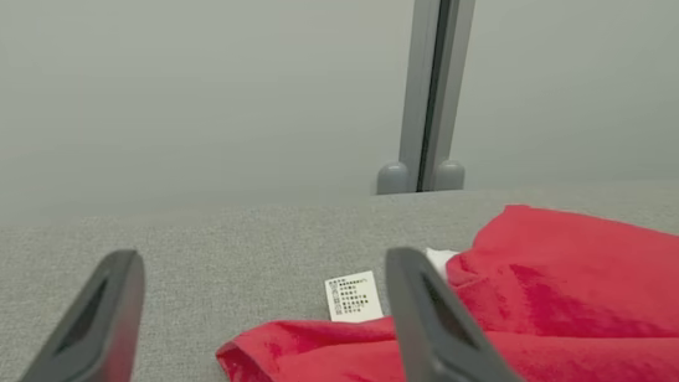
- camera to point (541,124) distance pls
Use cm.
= 82.2
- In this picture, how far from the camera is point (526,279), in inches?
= 12.2
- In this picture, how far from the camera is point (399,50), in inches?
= 29.2
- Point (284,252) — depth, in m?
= 0.390
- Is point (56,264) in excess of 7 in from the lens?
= Yes.
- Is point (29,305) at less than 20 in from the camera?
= Yes.
